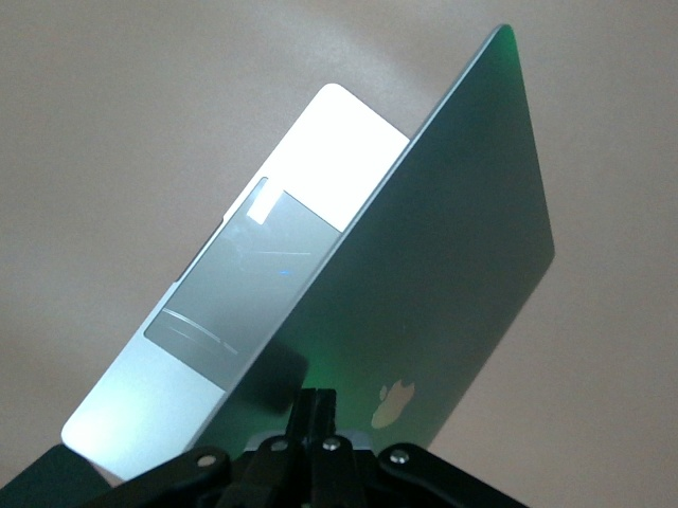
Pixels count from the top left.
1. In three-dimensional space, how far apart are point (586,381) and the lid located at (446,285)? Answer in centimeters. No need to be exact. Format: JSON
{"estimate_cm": 20}
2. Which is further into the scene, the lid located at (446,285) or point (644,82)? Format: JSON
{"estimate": "point (644,82)"}
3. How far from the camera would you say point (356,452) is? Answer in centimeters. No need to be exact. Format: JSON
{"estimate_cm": 12}
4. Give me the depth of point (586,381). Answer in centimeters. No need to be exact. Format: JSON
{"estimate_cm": 31}
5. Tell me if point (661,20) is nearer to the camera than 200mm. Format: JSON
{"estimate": false}
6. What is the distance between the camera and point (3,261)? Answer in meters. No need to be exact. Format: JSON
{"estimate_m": 0.27}
